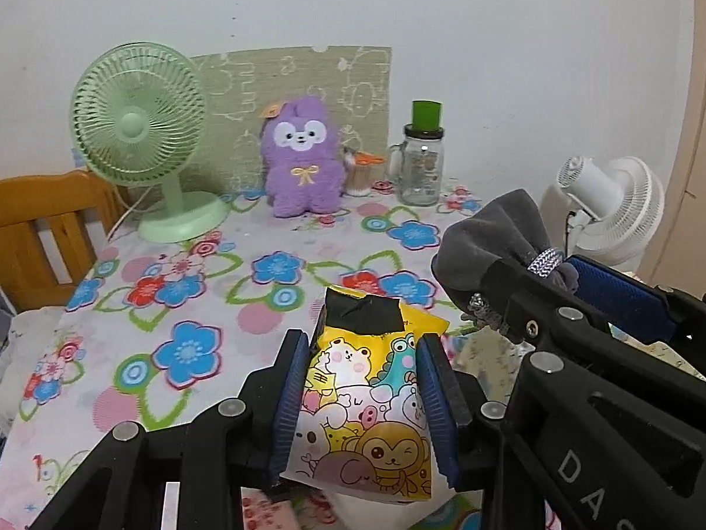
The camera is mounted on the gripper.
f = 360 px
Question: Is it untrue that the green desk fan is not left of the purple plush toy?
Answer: Yes.

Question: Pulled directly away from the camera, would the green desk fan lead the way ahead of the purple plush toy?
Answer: No.

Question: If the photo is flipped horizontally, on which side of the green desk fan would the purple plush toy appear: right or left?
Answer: Left.

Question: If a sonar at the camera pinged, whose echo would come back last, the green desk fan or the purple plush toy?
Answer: The purple plush toy.

